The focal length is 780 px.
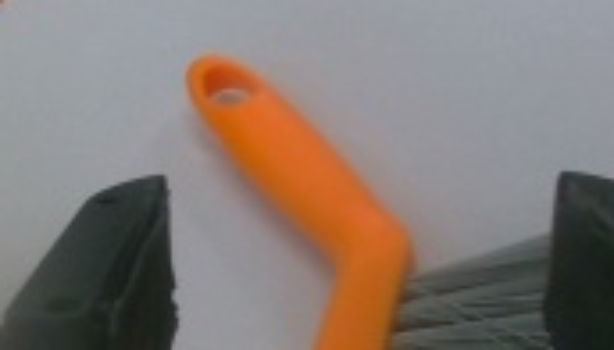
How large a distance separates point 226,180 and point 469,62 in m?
0.089

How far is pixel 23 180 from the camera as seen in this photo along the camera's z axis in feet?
0.821

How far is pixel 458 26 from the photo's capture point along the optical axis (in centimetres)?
27.0

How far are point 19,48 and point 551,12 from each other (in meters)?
0.205

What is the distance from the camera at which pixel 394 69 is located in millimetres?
258

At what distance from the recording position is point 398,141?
0.233 metres

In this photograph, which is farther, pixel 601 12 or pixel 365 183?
pixel 601 12

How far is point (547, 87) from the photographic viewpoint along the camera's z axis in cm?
23.9

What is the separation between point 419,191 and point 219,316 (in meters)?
0.065

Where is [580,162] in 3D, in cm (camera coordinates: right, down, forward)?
(7.5, -0.3, 21.4)

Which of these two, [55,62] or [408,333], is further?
[55,62]

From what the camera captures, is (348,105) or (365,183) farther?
(348,105)

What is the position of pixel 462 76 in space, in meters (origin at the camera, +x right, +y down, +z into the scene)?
(0.050, -0.031, 0.250)

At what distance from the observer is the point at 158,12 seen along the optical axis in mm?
314

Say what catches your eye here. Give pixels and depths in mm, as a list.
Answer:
- brush (340, 348): 175 mm

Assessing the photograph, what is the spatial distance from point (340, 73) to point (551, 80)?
0.068 m

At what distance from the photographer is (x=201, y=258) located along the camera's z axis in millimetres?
212

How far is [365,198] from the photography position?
0.210 metres
